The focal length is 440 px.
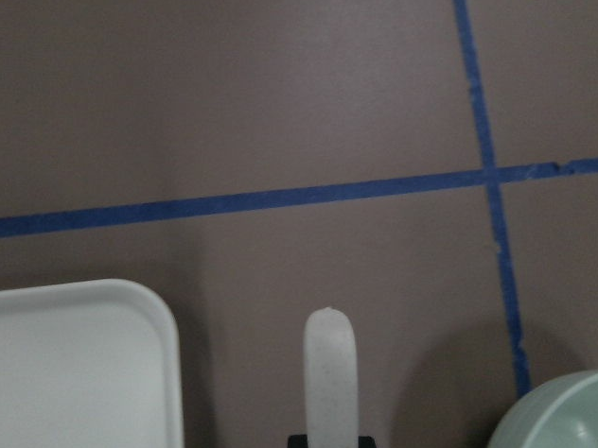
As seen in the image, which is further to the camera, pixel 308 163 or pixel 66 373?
pixel 308 163

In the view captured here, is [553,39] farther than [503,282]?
Yes

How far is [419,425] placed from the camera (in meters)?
0.243

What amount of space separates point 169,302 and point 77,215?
6.6 centimetres

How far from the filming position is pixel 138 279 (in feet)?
0.751

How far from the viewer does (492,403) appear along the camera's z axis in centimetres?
25.2

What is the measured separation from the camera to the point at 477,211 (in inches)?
10.53

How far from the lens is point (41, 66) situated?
0.236m

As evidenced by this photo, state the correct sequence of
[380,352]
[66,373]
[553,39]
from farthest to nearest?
1. [553,39]
2. [380,352]
3. [66,373]

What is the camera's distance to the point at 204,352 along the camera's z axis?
229 millimetres

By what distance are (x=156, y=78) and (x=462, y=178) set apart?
0.188m

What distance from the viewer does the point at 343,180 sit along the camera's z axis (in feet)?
0.840

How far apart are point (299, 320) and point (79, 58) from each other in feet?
0.613

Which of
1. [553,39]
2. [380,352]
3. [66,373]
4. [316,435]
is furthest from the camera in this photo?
[553,39]

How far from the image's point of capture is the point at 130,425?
21.6cm

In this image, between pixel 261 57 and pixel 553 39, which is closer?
pixel 261 57

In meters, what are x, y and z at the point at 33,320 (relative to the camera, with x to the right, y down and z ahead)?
(-0.130, 0.048, 0.216)

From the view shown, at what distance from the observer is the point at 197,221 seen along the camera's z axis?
0.238 m

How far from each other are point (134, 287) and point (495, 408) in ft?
0.692

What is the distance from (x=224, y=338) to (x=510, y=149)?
0.208 meters

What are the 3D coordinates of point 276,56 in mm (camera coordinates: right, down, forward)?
(-13, -99, 259)

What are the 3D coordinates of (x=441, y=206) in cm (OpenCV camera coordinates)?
(8.5, -1.0, 26.4)
